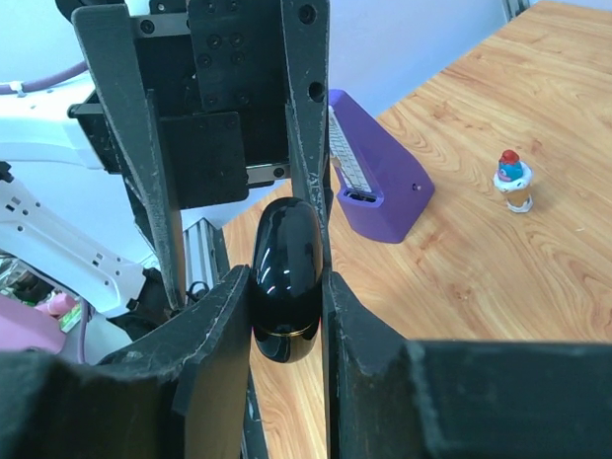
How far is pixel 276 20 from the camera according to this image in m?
0.18

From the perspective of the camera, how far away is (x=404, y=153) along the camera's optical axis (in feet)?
1.76

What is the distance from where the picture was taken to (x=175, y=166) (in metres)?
0.21

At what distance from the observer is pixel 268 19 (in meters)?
0.18

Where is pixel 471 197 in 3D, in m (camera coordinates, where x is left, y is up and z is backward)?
(-0.211, 0.040, -0.541)

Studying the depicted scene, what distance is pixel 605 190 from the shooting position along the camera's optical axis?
1.475ft

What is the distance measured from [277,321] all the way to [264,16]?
134mm

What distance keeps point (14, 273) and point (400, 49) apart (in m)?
1.09

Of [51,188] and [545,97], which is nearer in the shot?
[545,97]

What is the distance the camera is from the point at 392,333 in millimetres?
88

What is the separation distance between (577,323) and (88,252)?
0.52m

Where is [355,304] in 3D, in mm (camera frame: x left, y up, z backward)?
(-12, -18, -105)

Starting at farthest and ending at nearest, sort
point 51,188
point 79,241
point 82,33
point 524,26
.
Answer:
point 51,188 > point 524,26 > point 79,241 > point 82,33

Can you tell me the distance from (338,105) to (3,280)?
1.09m

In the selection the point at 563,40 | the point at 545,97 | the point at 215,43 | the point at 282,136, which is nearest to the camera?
the point at 215,43

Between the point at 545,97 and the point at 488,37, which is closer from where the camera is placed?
the point at 545,97

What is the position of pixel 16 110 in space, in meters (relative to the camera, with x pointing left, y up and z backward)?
(0.216, 0.089, -0.312)

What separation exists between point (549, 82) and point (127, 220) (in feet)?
2.50

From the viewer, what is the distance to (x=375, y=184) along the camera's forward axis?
0.52 meters

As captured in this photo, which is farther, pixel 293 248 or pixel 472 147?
pixel 472 147

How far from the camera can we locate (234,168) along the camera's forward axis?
216mm

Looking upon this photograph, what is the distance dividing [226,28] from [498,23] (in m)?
0.80

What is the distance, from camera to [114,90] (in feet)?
0.55
